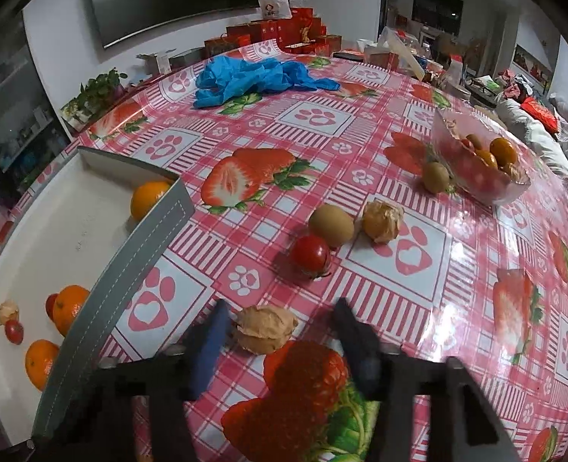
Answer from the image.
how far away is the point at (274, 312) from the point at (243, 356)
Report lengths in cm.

3.4 centimetres

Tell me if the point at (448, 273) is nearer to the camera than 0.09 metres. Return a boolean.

False

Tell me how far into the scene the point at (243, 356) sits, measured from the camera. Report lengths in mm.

110 millimetres

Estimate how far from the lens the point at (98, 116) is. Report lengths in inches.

40.0 inches

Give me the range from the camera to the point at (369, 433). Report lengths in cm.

8.2 centimetres

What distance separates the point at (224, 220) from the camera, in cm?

16.3 centimetres

